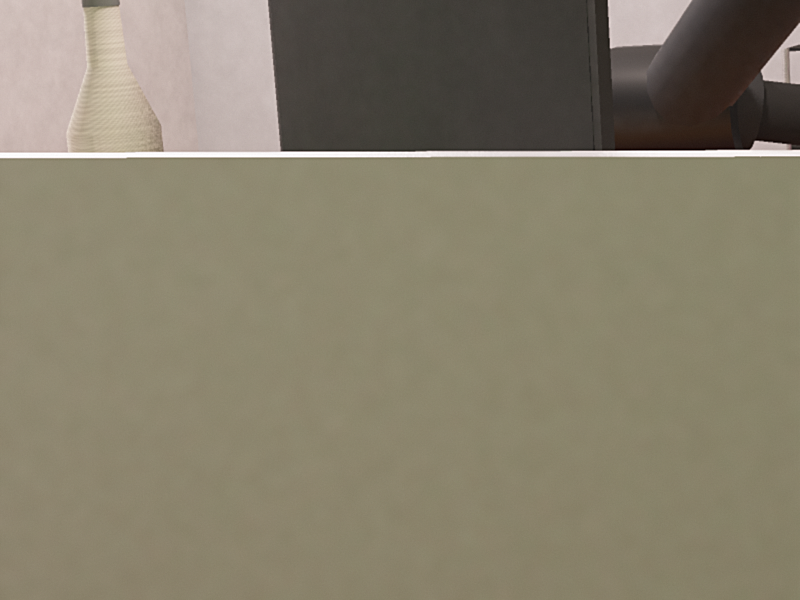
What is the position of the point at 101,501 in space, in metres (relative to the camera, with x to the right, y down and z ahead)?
(-0.183, 0.123, 1.063)

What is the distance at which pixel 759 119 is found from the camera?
63.31 inches

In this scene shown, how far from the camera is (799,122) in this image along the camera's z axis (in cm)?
162.4

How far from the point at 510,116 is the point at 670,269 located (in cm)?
25.1

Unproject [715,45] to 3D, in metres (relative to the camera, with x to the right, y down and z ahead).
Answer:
(0.263, -0.212, 1.449)

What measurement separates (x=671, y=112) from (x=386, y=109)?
0.41 meters

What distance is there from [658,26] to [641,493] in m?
3.54

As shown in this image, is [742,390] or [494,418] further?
[494,418]

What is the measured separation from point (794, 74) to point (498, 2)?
10.654ft

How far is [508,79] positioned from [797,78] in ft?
10.66

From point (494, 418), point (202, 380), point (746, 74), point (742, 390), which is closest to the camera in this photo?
point (742, 390)

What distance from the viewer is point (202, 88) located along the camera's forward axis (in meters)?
4.95

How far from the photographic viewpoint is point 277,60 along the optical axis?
1.49m

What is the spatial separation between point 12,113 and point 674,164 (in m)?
3.66

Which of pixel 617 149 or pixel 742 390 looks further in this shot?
pixel 617 149

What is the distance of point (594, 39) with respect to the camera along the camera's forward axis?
3.074 ft

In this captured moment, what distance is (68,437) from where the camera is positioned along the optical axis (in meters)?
1.07

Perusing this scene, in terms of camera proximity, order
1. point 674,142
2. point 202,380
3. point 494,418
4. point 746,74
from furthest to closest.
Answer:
point 674,142 > point 746,74 > point 202,380 > point 494,418

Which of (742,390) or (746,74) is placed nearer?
(742,390)

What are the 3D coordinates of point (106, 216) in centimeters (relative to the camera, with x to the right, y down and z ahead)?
(-17.1, -4.9, 101.4)

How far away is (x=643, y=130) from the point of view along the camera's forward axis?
1.61 meters

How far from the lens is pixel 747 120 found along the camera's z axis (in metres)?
1.61

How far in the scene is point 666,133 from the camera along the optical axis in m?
1.60
